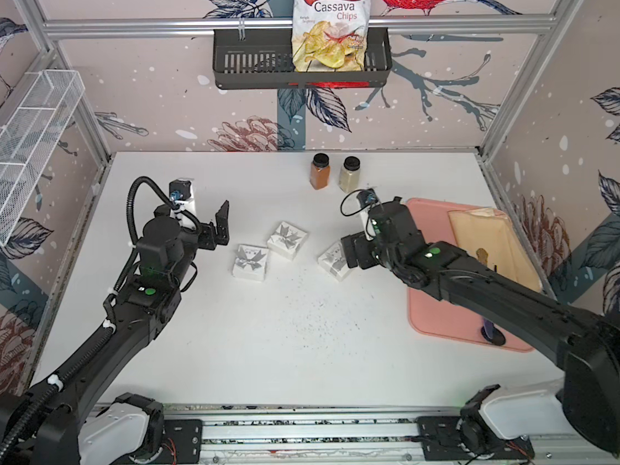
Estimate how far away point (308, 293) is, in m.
0.938
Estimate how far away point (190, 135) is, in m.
1.223
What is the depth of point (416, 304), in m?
0.910
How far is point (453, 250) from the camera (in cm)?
61.7
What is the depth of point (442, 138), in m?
1.234
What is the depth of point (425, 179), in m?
1.159
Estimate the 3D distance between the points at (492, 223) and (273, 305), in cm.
60.6
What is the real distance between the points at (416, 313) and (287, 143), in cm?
61.7
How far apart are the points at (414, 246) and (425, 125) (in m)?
0.659
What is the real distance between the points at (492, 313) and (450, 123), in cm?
70.6
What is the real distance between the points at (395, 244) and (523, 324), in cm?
21.5
